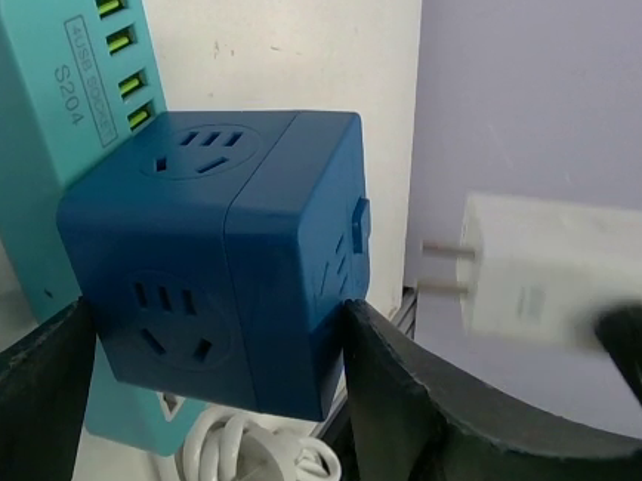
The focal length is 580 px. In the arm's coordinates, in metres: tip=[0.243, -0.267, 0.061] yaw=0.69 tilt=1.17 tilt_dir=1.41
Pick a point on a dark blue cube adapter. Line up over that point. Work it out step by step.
Dark blue cube adapter: pixel (215, 236)
Where the gripper would land: (45, 274)
Offset right in the image ≈ -0.025 m (as if seen from straight overhead; perspective puts the point's pixel right of the landing spot)
Offset up in the image ≈ 0.026 m
Image right, in the arm's axes = (cos(yaw), sin(yaw)) = (cos(0.69), sin(0.69)) = (0.771, 0.637)
Image up, in the arm's axes = (-sin(yaw), cos(yaw)) = (-0.637, 0.771)
Move = offset right × image right + offset up × image up = -0.025 × (0.771, 0.637) + 0.026 × (-0.637, 0.771) = (-0.036, 0.004) m
Goal = tip + move = (0.243, -0.267) + (-0.036, 0.004) = (0.207, -0.263) m
Distance to move = √((-0.036)² + 0.004²) = 0.036 m
Lined up already (within 0.02 m)? 0.036 ≥ 0.02, so no
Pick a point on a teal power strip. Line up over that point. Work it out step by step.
Teal power strip: pixel (33, 46)
Where the gripper would land: (45, 274)
Offset right in the image ≈ -0.029 m
Offset up in the image ≈ 0.064 m
Image right, in the arm's axes = (cos(yaw), sin(yaw)) = (cos(0.69), sin(0.69)) = (0.771, 0.637)
Image up, in the arm's axes = (-sin(yaw), cos(yaw)) = (-0.637, 0.771)
Move = offset right × image right + offset up × image up = -0.029 × (0.771, 0.637) + 0.064 × (-0.637, 0.771) = (-0.063, 0.031) m
Goal = tip + move = (0.243, -0.267) + (-0.063, 0.031) = (0.180, -0.236) m
Distance to move = √((-0.063)² + 0.031²) = 0.070 m
Lined up already (within 0.02 m)? 0.070 ≥ 0.02, so no
